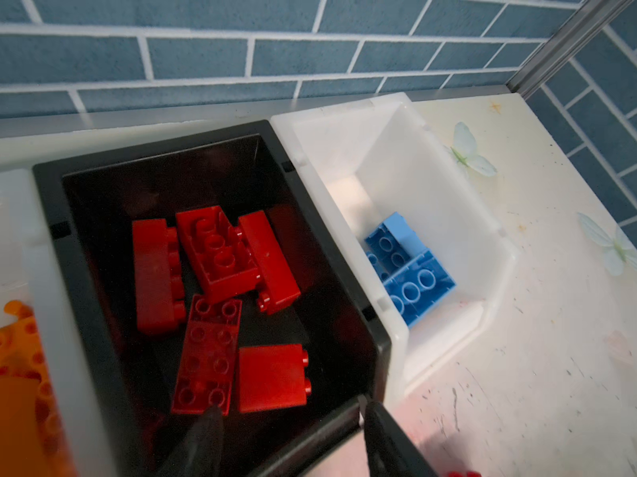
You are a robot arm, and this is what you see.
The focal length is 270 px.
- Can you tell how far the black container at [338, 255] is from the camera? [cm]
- ~14.5 cm
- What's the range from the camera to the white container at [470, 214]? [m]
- ~0.203 m
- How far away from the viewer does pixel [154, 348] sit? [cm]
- ~15.7 cm
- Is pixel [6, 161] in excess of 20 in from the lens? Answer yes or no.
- no
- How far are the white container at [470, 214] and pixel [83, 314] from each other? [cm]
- ~23.0 cm
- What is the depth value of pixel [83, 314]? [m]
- ~0.095 m
